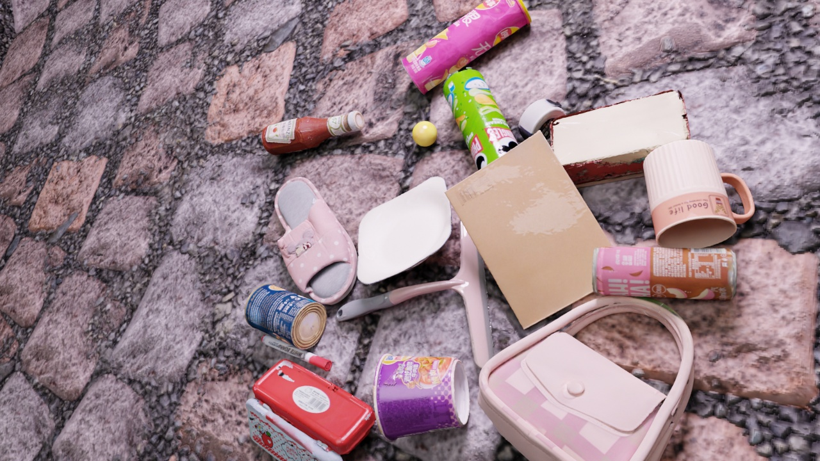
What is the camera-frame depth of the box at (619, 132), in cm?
76.0
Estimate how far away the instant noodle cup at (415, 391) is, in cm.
74.0
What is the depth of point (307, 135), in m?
1.039
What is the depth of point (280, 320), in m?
0.879
